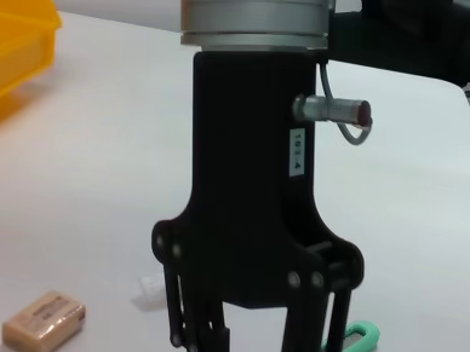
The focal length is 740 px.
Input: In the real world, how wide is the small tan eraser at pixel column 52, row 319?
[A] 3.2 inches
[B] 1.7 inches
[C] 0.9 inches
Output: C
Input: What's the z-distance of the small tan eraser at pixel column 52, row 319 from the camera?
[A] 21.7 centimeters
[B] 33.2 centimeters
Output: B
